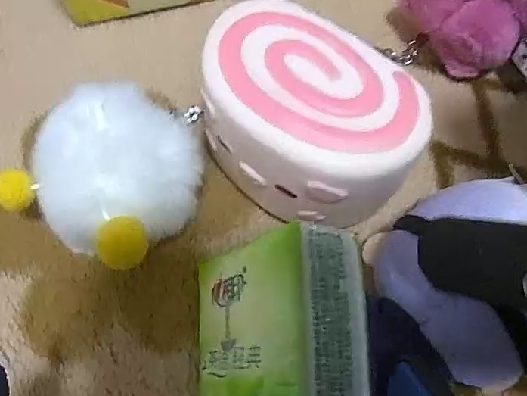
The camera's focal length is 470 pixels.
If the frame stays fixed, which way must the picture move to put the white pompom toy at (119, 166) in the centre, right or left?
right

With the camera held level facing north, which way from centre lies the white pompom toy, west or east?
west

